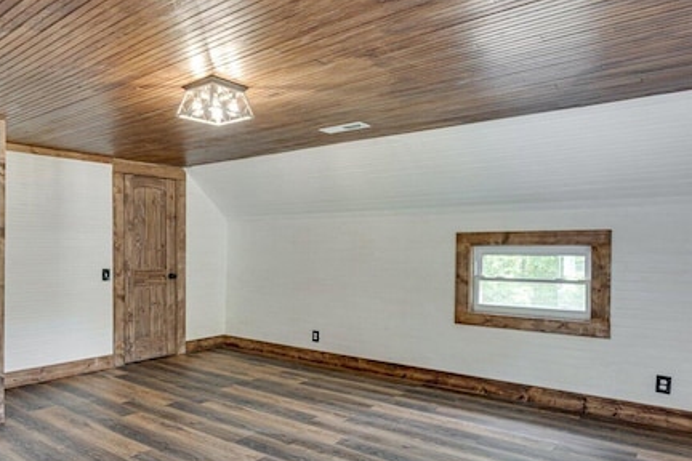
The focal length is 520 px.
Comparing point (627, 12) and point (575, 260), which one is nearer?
point (627, 12)

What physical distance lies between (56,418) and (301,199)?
3.23 meters

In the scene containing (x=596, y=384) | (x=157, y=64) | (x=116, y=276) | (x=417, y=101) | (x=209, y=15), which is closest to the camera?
(x=209, y=15)

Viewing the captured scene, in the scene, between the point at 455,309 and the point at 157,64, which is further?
the point at 455,309

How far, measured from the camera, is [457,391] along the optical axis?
499 centimetres

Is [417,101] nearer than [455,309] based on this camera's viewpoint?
Yes

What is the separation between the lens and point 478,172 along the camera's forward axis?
15.0 feet

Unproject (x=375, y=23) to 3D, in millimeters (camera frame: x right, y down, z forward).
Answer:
(126, -927, 2409)

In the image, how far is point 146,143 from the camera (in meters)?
4.87

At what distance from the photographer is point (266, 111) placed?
12.3 feet

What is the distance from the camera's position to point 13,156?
477cm

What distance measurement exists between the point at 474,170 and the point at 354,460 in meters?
2.58

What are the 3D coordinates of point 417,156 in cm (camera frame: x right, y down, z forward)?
(61, -64, 464)

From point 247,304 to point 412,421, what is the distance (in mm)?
3236

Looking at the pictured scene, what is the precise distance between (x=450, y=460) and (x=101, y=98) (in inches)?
131

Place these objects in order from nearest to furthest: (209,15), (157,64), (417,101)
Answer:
(209,15), (157,64), (417,101)

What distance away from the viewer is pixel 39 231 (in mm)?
4959

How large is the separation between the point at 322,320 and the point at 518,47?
13.2 ft

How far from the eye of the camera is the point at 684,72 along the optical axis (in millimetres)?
3079

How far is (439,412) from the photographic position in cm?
432

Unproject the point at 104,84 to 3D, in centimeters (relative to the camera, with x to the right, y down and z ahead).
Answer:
(-149, -90, 315)

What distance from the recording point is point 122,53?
8.76ft

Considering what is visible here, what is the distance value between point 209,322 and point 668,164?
522cm
